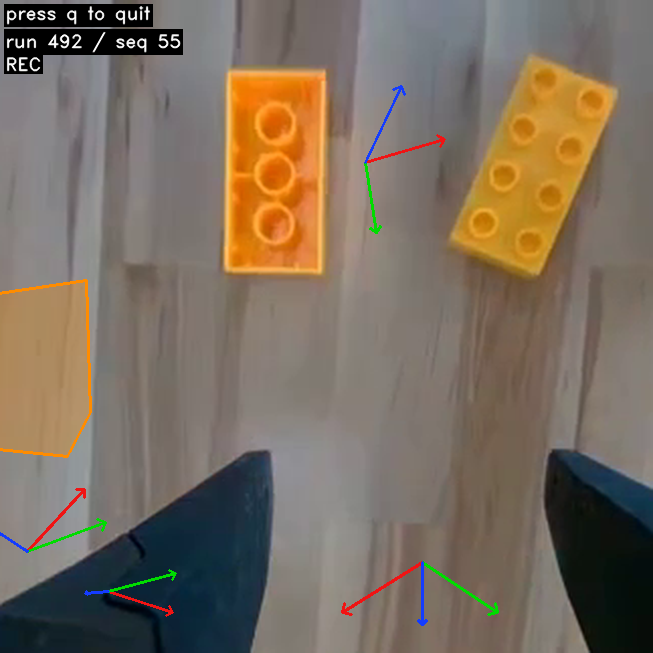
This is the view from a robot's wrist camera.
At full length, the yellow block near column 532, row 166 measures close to 2.6 inches.
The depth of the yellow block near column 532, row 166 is 8.4 inches.
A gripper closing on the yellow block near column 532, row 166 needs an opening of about 1.3 inches.
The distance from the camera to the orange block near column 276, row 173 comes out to 8.4 inches.
